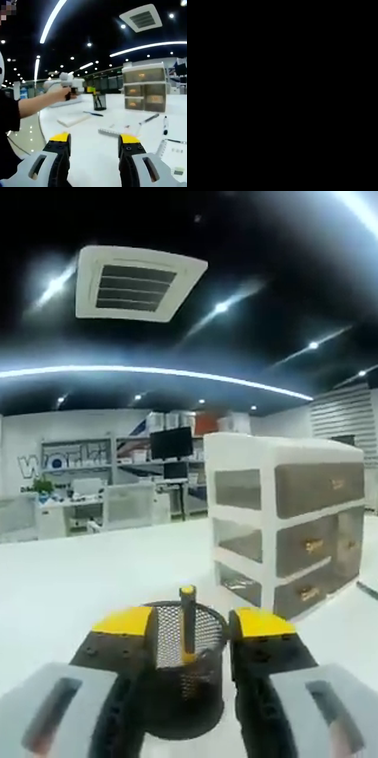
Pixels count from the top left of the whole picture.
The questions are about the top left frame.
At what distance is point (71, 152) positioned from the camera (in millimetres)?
149

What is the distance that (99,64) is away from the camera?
5.45 m

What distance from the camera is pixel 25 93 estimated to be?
4.62 metres

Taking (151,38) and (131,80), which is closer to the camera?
(131,80)

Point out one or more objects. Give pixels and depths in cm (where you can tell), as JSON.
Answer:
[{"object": "ruler", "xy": [110, 132], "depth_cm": 21.1}, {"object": "spiral notepad", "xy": [175, 150]}, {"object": "dark pen", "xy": [92, 113], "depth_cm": 42.6}, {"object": "small eraser", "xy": [178, 170]}, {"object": "pen cup", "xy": [99, 101], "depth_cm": 48.2}, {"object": "grey pen", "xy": [148, 119], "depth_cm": 25.5}]

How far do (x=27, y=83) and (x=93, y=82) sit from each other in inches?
195.59

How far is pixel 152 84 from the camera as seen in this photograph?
0.30 meters

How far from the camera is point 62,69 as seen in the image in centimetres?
539.8

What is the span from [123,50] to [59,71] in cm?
447.0

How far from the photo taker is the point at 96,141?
19.0 cm

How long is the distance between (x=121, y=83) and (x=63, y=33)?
14.815ft

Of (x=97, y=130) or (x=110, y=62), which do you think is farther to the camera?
(x=110, y=62)

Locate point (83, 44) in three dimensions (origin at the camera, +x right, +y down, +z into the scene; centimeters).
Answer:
(-45.0, -208.8, 306.7)

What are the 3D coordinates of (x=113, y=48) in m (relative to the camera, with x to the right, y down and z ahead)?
(0.939, -2.178, 3.442)

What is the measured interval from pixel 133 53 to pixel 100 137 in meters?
4.95

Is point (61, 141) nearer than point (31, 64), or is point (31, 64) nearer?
point (61, 141)

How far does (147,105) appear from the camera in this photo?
0.33 meters

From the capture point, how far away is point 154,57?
3.86 m
